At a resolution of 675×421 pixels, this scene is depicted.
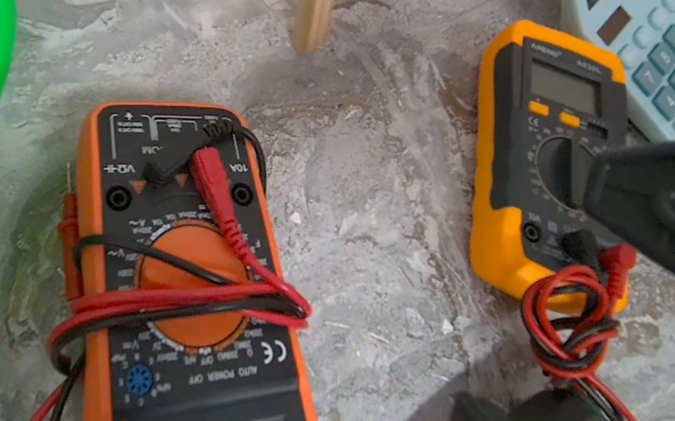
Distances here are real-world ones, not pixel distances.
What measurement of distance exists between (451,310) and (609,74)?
0.502ft

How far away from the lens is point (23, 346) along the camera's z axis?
18.9 cm

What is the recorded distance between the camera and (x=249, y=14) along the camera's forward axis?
10.60 inches

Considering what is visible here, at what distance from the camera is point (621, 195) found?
0.137m

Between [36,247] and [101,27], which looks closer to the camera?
[36,247]

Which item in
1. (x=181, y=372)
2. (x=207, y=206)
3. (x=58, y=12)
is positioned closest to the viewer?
(x=181, y=372)

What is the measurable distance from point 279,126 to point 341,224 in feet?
0.184

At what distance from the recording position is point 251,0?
0.892ft

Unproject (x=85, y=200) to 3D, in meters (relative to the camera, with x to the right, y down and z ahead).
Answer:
(-0.095, -0.003, 0.175)

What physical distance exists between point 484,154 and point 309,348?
0.441 ft

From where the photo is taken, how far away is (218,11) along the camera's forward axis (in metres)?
0.262

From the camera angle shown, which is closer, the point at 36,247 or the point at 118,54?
the point at 36,247

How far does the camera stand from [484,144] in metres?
0.293

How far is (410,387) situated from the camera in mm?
253

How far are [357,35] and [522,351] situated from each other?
173mm

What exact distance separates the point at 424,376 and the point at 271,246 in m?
0.099

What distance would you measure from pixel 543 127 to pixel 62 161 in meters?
0.238

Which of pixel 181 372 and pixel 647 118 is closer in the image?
pixel 181 372

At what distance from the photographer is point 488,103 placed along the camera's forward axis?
0.977 feet

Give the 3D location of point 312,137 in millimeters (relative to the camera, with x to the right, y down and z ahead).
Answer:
(-15, -36, 265)

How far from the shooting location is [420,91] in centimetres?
30.0

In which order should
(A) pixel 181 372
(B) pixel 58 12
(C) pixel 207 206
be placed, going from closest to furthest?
1. (A) pixel 181 372
2. (C) pixel 207 206
3. (B) pixel 58 12

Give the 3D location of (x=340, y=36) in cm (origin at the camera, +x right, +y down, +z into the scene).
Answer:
(0.0, -9.4, 28.9)
